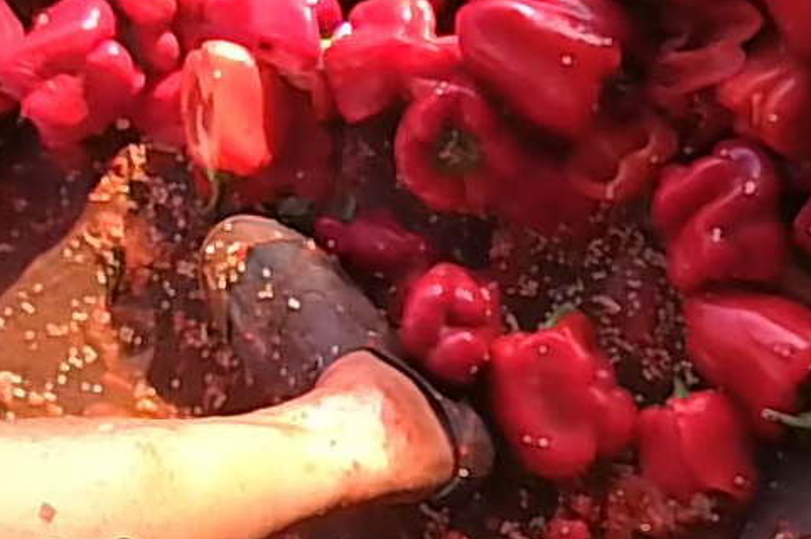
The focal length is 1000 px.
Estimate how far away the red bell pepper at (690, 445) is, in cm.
62.7
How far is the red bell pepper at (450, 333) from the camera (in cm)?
63.4
